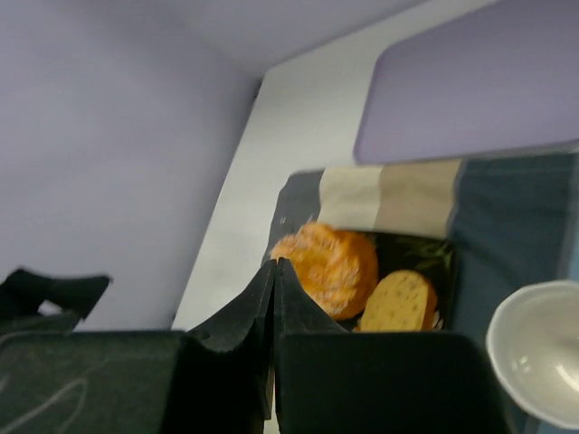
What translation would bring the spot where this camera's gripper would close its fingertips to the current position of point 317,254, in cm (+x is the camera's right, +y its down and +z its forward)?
(3.5, 2.1, 26.5)

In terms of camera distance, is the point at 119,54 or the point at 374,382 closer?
the point at 374,382

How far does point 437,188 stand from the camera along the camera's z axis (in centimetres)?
42.5

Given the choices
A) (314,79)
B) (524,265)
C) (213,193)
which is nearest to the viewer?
(524,265)

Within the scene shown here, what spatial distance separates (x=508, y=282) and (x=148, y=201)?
0.725 metres

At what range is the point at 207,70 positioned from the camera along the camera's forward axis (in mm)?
876

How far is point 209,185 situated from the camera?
0.902 metres

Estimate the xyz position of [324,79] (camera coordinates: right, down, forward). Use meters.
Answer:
(0.065, -0.278, 0.704)

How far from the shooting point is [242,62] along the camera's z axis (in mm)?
915

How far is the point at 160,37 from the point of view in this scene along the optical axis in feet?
2.640

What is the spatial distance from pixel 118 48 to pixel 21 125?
25.0cm

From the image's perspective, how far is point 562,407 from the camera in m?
0.231

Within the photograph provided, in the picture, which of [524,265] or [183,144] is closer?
[524,265]

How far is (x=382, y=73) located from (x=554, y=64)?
25.4cm

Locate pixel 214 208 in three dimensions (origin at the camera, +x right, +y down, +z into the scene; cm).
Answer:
(-18.2, -2.7, 85.4)

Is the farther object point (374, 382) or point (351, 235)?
point (351, 235)

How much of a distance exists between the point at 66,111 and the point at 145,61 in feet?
0.663

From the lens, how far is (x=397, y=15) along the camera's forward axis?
0.608 metres

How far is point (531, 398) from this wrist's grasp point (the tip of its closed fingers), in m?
0.211

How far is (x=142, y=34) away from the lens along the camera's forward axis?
0.781 meters

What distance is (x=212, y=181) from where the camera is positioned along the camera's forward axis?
0.905 meters

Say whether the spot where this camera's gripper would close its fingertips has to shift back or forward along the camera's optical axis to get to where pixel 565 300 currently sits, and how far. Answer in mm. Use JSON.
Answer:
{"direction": "forward", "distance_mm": 79}

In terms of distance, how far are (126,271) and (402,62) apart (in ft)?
2.289

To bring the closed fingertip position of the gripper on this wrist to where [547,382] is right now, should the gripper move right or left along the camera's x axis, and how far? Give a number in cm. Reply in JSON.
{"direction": "right", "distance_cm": 18.5}

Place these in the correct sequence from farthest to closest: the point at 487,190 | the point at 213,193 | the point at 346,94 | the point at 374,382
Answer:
the point at 213,193
the point at 346,94
the point at 487,190
the point at 374,382

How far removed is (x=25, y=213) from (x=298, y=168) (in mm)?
530

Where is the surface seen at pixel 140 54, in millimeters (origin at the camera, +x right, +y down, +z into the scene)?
(-333, -364, 782)
